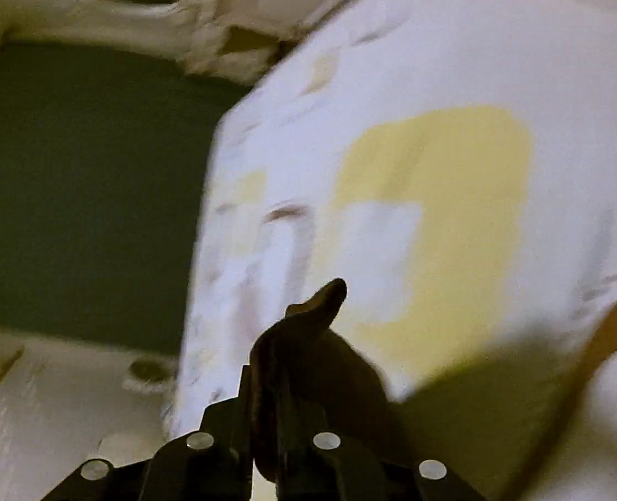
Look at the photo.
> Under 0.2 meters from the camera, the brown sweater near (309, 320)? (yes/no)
Yes
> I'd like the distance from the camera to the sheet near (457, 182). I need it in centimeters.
Approximately 22.6 centimeters
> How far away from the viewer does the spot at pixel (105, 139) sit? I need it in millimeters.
Approximately 2366 millimeters
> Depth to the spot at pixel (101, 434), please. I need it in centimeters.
Approximately 189.0 centimeters
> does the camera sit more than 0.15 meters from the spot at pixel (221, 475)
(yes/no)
No
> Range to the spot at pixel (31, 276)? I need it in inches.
Approximately 90.2 inches
